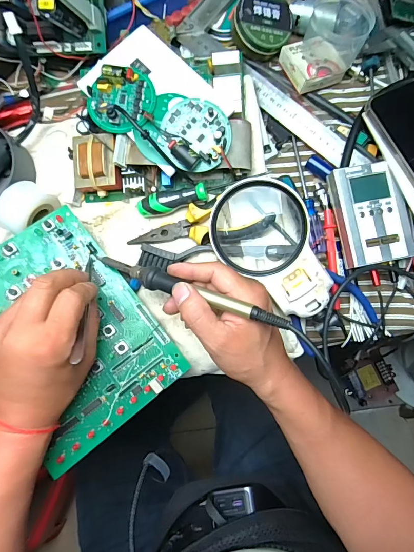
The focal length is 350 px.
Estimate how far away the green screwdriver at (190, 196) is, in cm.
37.8
